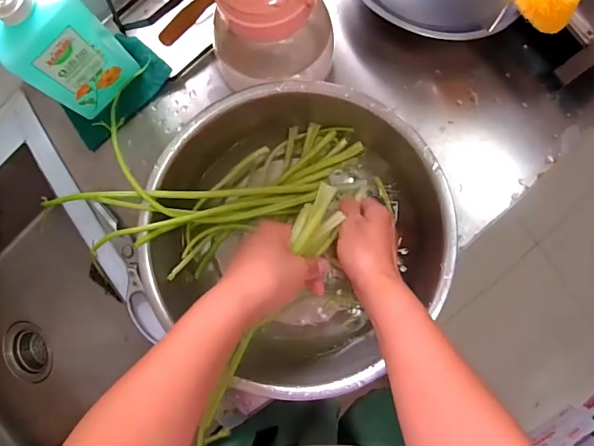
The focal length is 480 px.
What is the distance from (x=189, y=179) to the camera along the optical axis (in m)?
0.533

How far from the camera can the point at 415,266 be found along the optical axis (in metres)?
0.472

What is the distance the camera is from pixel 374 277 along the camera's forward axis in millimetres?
408

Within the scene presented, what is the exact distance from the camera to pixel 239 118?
0.521 meters

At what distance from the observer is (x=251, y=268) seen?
0.367 metres

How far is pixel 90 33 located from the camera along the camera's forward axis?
1.351ft

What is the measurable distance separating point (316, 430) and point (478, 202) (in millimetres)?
361

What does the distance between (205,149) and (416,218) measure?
0.245 meters

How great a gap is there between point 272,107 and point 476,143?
238 mm

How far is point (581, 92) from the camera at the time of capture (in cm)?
52.1

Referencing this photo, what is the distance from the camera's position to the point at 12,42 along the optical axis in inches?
13.43

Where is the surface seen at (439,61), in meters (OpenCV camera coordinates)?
(0.173, -0.196, 0.539)

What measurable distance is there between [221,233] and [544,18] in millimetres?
384

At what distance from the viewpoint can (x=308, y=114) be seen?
50.1 centimetres

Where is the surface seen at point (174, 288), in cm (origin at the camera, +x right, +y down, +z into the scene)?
(-12.3, 6.6, 46.6)

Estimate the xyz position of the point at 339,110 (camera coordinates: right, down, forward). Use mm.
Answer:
(45, -119, 497)

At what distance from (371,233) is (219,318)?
0.539 feet
